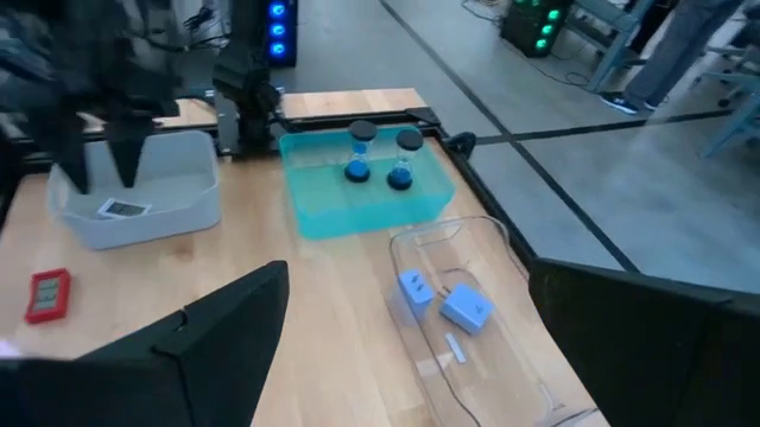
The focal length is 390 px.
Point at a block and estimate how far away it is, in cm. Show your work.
Location: (466, 307)
Edges: (449, 296), (485, 321)
Span in pixels = sqrt((485 - 449)^2 + (321 - 296)^2) = 44 px
True span ≈ 5.6 cm
Depth = focal length * true span / span in pixels = 390 * 5.6 / 44 = 49.6 cm
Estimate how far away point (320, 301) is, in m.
0.516
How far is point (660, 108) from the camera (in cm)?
305.6
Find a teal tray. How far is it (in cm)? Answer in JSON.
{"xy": [386, 208], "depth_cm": 58.8}
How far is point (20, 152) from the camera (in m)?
0.576
